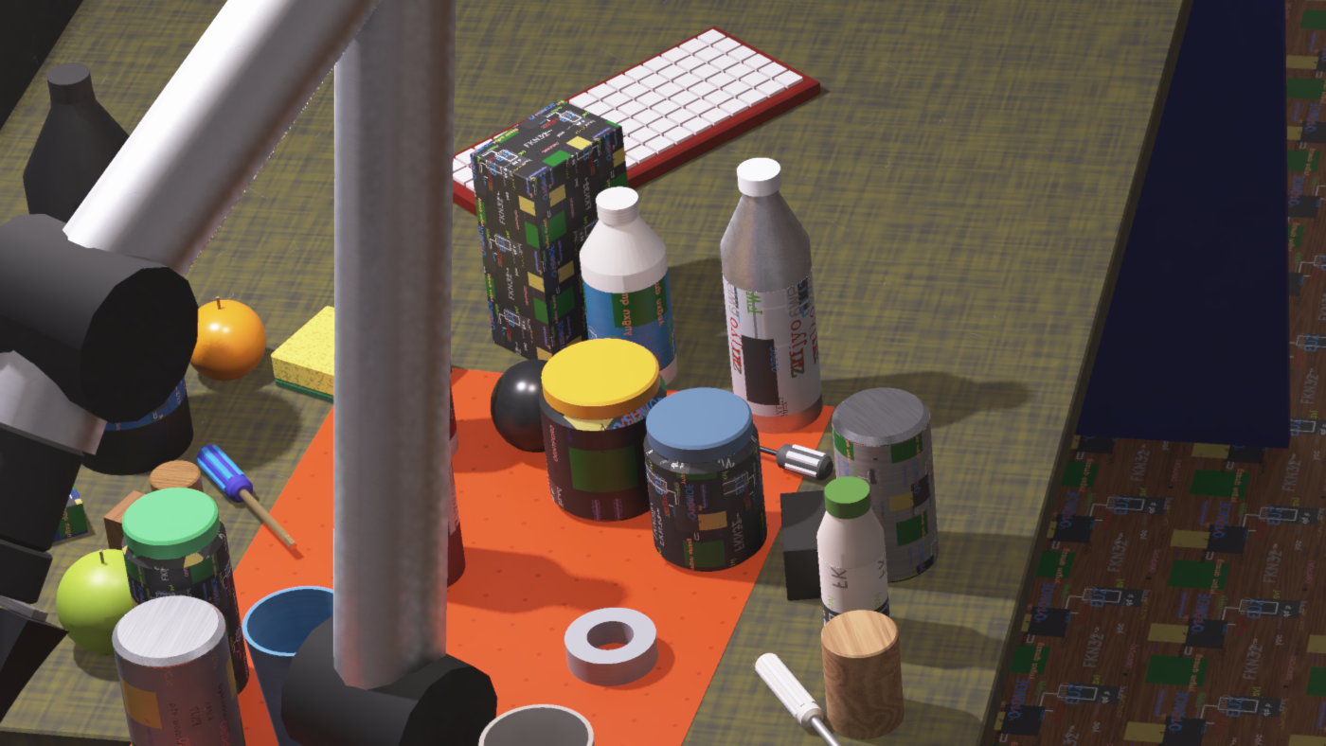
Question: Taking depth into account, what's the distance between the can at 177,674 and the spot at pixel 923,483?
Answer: approx. 0.5 m

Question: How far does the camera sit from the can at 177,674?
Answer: approx. 3.1 m

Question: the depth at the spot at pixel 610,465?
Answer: approx. 3.3 m

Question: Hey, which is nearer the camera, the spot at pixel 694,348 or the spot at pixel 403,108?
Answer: the spot at pixel 403,108

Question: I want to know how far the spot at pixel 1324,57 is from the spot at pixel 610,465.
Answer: approx. 2.2 m

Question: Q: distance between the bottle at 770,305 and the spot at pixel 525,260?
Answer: approx. 0.2 m

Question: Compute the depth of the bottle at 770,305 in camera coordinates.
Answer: approx. 3.4 m

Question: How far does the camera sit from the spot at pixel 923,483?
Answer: approx. 3.2 m

